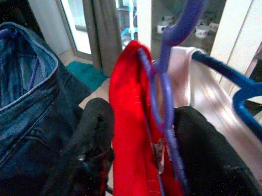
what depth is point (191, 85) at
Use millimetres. About 150 mm.
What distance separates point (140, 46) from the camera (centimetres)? The camera is 16.5 cm from point (140, 46).
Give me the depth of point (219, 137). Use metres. I'd estimate 0.067 m.
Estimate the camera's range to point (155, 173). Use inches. It's roughly 5.0 in from the lens.
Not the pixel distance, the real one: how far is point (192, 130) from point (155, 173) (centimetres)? My estimate is 6.6 cm.
